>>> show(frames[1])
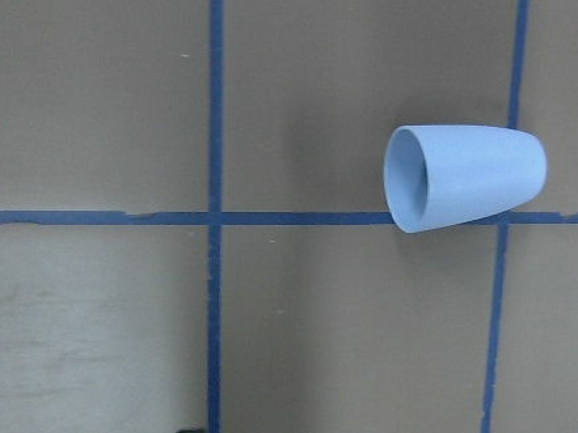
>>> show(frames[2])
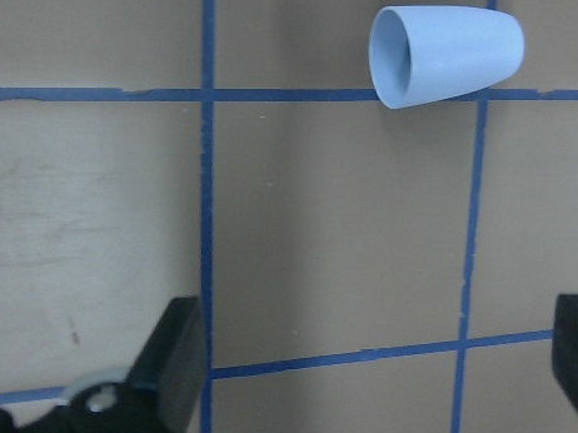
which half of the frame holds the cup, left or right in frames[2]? right
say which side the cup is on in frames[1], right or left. right
